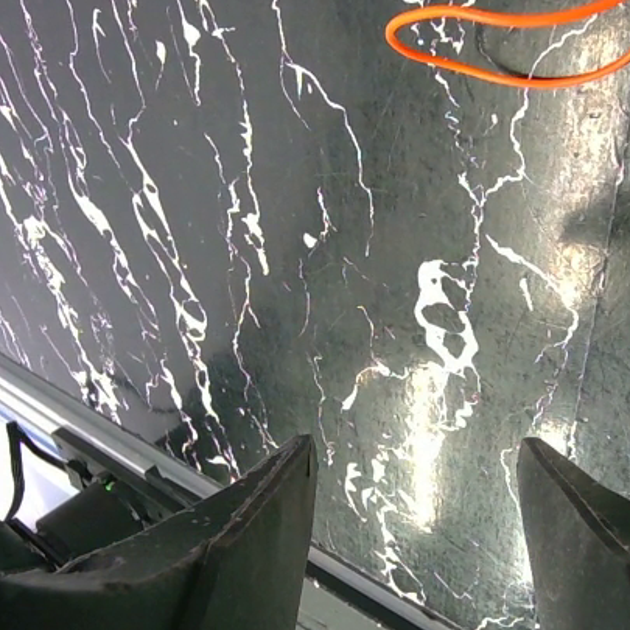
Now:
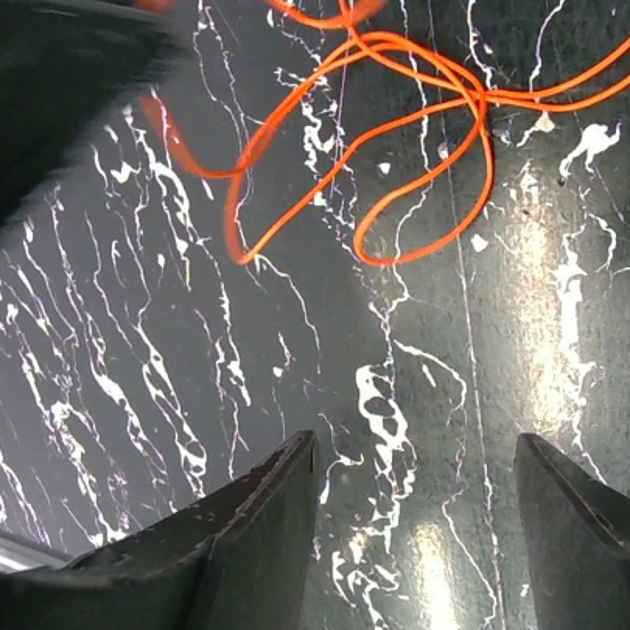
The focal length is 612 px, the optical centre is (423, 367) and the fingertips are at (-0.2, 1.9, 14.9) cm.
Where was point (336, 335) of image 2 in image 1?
[401, 209]
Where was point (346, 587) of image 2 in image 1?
[358, 500]
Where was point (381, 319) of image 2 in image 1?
[474, 201]
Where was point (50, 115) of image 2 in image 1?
out of view
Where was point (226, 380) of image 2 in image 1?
[239, 236]
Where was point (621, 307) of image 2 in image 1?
out of view
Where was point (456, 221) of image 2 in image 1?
out of view
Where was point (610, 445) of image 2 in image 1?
out of view
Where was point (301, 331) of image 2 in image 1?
[350, 193]
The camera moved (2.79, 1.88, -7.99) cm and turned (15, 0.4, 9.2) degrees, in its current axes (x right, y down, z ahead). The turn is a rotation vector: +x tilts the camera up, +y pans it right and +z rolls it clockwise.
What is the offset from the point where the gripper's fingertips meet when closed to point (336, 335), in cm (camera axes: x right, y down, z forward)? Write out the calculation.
In image 1: (401, 209)
Lens distortion: small
Corrected for the turn = (401, 209) rotated by (-15, -0.4, -9.2) degrees = (386, 378)
Disparity in x = 386 − 336 = 50 px
Pixels from centre = 386 − 423 = -37 px
Depth = (focal length × move right − pixels from centre × move ahead) / disparity = (612 × 2.79 − (-37) × (-7.99)) / 50 = (1707.48 − 295.63) / 50 = 1411.85 / 50 = 28.2 cm
Right of the camera = (x − centre x) × depth / focal length = (336 − 423) × 28.2 / 612 = -4.0 cm
Down from the camera = (y − centre y) × depth / focal length = (335 − 367) × 28.2 / 612 = -1.5 cm
Offset = (right, down, depth) − fingertips = (-4.0, -1.5, 28.2) − (-0.2, 1.9, 14.9) = (-3.8, -3.4, 13.3) cm
Would closing now pinch that exact spot? no
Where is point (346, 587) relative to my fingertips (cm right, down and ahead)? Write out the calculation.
In image 1: (358, 500)
Lens distortion: small
Corrected for the turn = (358, 500) rotated by (-15, -0.4, -9.2) degrees = (385, 692)
Disparity in y = 692 − 587 = 105 px
Pixels from centre = 692 − 367 = 325 px
Depth = (focal length × move down − pixels from centre × move ahead) / disparity = (612 × 1.88 − 325 × (-7.99)) / 105 = (1150.56 − (-2596.75)) / 105 = 3747.31 / 105 = 35.7 cm
Right of the camera = (x − centre x) × depth / focal length = (346 − 423) × 35.7 / 612 = -4.5 cm
Down from the camera = (y − centre y) × depth / focal length = (587 − 367) × 35.7 / 612 = 12.8 cm
Offset = (right, down, depth) − fingertips = (-4.5, 12.8, 35.7) − (-0.2, 1.9, 14.9) = (-4.3, 10.9, 20.8) cm
Would closing now pinch that exact spot? no
